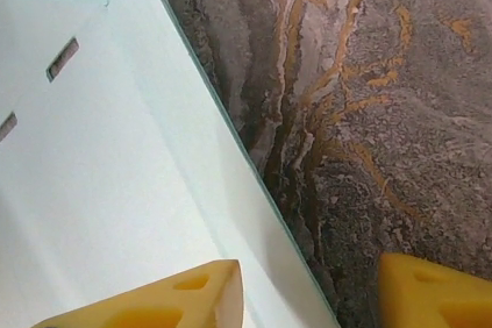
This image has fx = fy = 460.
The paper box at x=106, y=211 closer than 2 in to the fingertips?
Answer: no
